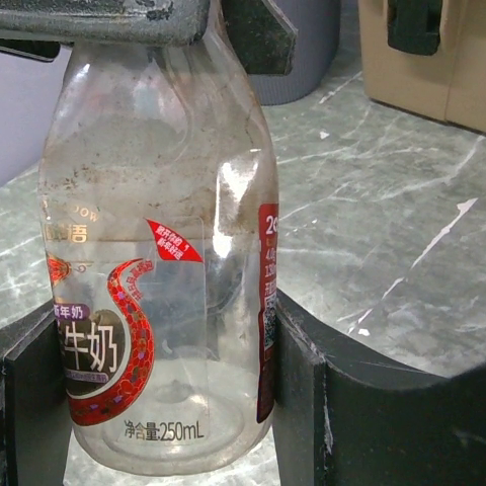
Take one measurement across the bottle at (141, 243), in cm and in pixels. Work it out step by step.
Real size ≈ 5.5 cm
Opposite edges: (46, 254), (277, 228)
Size in the image = √((277 − 46)² + (254 − 228)²) = 232 px
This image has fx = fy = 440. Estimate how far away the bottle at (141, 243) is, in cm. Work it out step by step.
Depth = focal length × real size ÷ size in the image = 440 × 5.5 ÷ 232 = 10.4 cm
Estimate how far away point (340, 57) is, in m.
0.61
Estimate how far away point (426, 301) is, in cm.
35.6
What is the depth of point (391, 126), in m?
0.50
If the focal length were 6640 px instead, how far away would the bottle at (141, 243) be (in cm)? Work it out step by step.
Depth = focal length × real size ÷ size in the image = 6640 × 5.5 ÷ 232 = 157.4 cm
